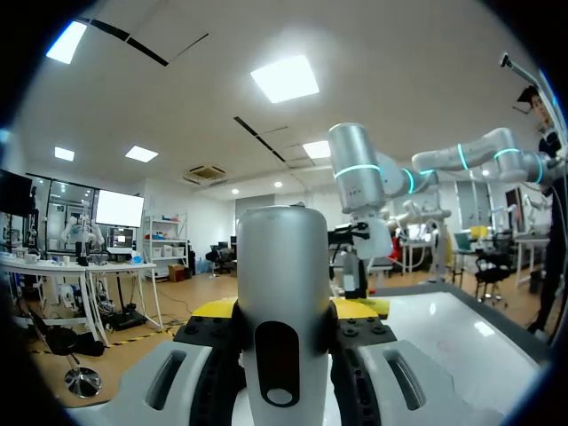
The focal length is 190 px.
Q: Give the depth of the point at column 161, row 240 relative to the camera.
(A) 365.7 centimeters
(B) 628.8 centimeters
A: A
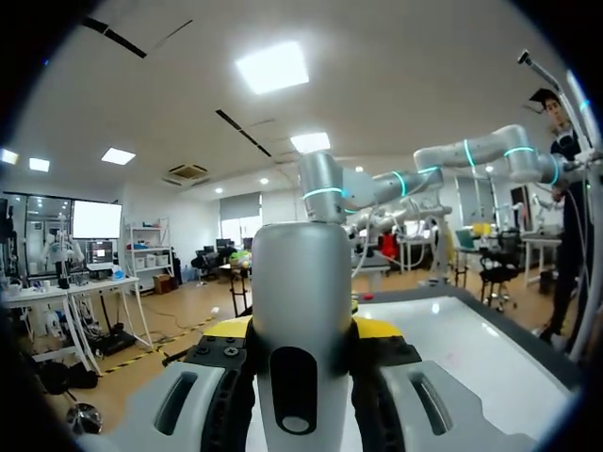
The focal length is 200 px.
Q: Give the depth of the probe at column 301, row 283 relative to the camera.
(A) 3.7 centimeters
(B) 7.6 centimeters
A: B
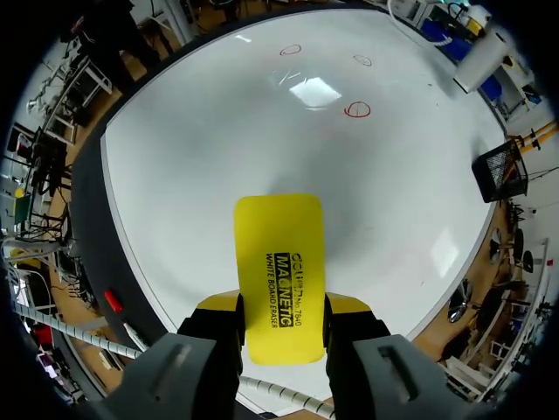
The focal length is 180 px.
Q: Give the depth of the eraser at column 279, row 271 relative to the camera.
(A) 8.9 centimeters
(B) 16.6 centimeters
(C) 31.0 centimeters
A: A
